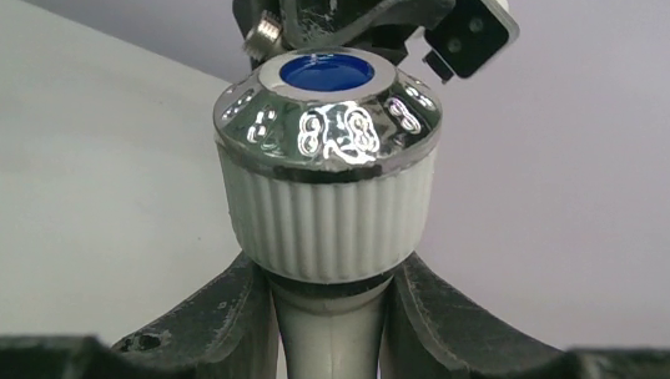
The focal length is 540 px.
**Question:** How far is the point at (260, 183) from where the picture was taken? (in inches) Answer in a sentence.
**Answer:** Seen from the camera, the point at (260, 183) lies at a depth of 3.3in.

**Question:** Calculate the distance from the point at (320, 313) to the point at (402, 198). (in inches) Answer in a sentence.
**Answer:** The point at (402, 198) lies at a distance from the point at (320, 313) of about 1.2in.

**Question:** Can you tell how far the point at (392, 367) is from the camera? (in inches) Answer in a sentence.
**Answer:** The point at (392, 367) lies at roughly 3.8in from the camera.

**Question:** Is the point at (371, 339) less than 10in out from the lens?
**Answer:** Yes

